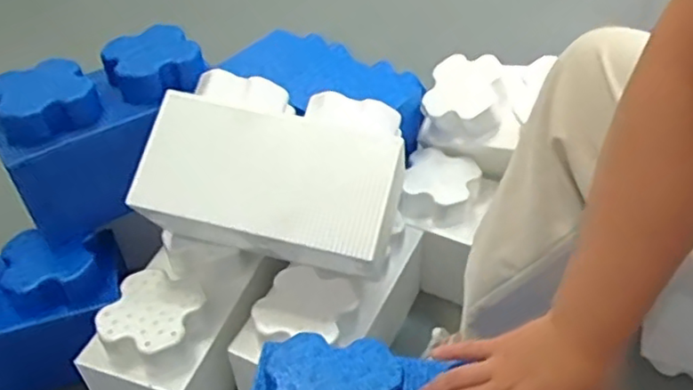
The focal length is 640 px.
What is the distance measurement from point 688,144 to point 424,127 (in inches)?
26.77

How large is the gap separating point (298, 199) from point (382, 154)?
0.112 m

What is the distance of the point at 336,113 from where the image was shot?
78.5 centimetres

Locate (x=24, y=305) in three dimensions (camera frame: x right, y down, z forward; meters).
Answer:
(-0.432, 0.149, 0.880)

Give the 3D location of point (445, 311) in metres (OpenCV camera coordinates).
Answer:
(0.168, 0.196, 1.074)

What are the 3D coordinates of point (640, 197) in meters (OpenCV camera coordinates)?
(0.179, 0.001, 0.380)

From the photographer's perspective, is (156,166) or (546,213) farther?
(156,166)

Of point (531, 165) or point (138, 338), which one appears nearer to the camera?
point (531, 165)

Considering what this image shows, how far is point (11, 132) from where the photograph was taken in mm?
788

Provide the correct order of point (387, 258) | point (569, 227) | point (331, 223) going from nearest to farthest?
point (569, 227) → point (331, 223) → point (387, 258)

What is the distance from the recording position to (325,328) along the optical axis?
78.0 cm

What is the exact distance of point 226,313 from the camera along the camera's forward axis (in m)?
0.880

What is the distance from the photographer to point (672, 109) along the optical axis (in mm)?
355

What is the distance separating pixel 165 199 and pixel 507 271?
0.390 m

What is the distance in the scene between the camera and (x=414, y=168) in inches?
38.61

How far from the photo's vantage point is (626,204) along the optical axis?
1.269 ft

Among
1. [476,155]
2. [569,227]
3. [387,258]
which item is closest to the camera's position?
[569,227]

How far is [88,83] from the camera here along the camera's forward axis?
826 mm

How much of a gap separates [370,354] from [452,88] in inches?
21.00

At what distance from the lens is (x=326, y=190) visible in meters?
0.743

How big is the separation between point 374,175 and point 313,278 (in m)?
0.179

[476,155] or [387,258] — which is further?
[476,155]

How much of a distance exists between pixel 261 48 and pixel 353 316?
18.81 inches
